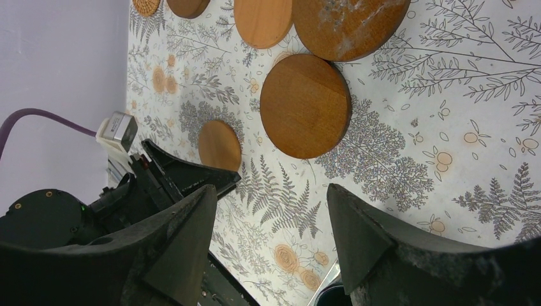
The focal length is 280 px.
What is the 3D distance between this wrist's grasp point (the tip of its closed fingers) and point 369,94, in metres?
0.15

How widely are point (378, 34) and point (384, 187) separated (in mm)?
135

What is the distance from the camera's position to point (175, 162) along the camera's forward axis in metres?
0.33

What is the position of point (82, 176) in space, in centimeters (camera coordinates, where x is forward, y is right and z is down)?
(69.4, -48.4, 5.3)

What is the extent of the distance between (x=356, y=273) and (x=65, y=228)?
23.9cm

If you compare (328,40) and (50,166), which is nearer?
(328,40)

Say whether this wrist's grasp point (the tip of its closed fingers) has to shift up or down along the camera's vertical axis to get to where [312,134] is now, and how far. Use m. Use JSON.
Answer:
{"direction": "up", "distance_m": 0.041}

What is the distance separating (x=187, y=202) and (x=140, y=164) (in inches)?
9.32

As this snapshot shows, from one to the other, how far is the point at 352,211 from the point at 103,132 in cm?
32.8

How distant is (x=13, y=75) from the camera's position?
1.630 ft

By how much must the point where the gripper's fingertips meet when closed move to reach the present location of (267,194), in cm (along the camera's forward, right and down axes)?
(21.2, -0.6, 3.1)

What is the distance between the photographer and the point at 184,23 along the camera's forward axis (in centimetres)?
40.4

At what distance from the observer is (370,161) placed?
0.865ft

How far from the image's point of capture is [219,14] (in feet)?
1.17

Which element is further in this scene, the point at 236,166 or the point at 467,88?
the point at 236,166

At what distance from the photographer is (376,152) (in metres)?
0.26

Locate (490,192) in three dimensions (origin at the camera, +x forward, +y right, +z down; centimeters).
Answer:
(20.7, 16.5, 2.8)

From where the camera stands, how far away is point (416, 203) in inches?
9.58

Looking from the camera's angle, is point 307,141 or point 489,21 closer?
point 489,21

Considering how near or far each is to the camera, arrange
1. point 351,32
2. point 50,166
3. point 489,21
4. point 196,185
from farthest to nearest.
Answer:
point 50,166
point 196,185
point 351,32
point 489,21

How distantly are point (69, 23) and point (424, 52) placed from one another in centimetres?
60.8

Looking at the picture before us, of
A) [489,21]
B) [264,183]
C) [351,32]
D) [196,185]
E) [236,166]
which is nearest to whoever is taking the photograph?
[489,21]

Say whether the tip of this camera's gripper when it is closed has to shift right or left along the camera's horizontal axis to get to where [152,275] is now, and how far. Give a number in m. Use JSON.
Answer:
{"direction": "left", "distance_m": 0.031}

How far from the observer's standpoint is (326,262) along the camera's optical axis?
0.32 meters

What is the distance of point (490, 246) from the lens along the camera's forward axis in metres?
0.21

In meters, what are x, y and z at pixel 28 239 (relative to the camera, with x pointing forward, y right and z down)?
(0.216, -0.194, 0.066)

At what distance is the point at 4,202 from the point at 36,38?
36.6cm
